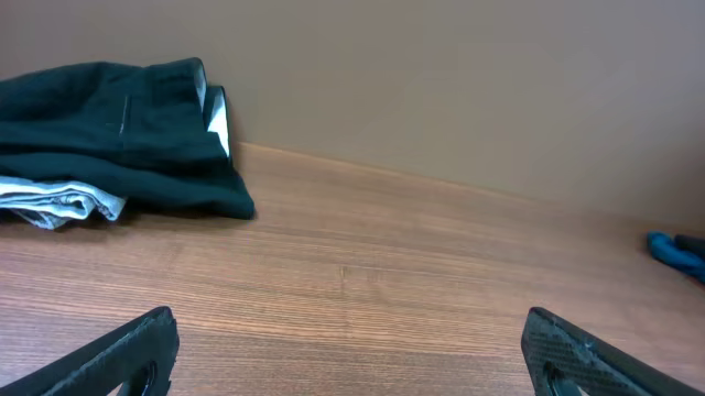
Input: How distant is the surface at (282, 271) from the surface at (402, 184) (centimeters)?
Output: 31.1 cm
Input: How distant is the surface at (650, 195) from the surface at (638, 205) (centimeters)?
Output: 2.9 cm
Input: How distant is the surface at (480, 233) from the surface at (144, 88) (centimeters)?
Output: 51.6 cm
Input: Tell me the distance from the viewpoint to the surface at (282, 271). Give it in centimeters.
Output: 36.0 cm
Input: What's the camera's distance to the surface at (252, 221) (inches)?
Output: 16.4 in
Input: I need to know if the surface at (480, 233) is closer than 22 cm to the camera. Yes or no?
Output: No
